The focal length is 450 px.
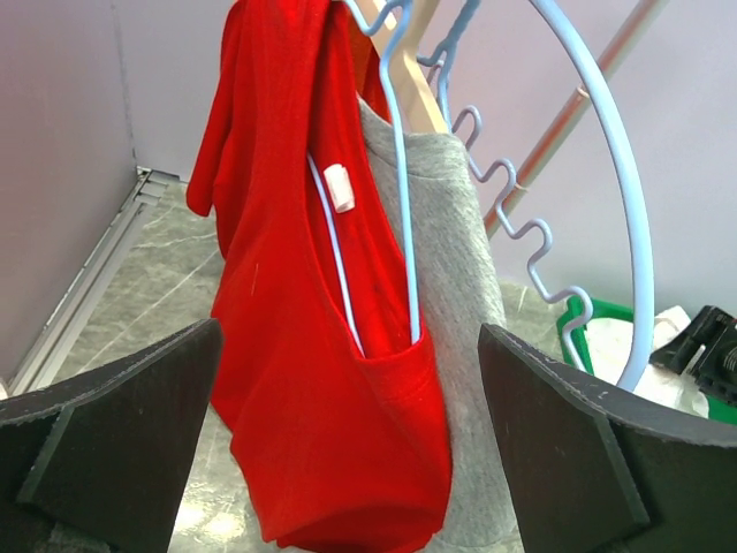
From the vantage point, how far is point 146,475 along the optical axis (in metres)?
0.100

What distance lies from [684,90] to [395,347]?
0.534m

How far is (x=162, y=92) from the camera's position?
0.612 m

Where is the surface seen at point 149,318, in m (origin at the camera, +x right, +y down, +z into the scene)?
(-0.279, 0.050, 0.574)

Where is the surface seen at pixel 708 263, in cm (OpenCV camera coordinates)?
(55.0, -2.6, 71.6)

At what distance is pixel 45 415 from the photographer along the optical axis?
71 mm

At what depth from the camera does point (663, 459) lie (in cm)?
5.6

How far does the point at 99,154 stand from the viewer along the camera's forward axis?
58.6cm

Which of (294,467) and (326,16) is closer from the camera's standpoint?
(326,16)

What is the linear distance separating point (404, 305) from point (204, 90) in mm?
530

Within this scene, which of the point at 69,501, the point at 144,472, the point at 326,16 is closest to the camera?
the point at 69,501

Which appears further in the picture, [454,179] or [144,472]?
[454,179]

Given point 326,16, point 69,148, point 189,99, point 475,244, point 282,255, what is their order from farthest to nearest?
point 189,99 → point 69,148 → point 282,255 → point 326,16 → point 475,244

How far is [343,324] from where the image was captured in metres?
0.250

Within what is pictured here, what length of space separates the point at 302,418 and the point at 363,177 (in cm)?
18.4

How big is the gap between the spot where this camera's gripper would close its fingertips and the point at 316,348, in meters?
0.156

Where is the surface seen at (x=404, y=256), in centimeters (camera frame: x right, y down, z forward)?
(1.7, -1.1, 20.9)

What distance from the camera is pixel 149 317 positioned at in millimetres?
575

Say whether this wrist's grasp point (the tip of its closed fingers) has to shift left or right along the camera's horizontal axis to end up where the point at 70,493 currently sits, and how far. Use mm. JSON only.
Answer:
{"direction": "left", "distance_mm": 44}

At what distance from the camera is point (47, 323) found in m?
0.551

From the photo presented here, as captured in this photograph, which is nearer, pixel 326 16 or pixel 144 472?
pixel 144 472

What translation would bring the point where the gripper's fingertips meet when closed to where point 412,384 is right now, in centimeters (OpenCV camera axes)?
(2.6, 2.8, 4.7)

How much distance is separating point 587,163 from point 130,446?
0.662 meters

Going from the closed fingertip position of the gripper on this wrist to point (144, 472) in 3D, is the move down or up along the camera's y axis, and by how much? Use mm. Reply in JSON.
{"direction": "down", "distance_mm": 25}

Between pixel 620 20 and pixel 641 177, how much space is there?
0.224 m

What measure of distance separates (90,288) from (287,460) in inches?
15.52

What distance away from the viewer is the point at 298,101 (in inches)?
10.77
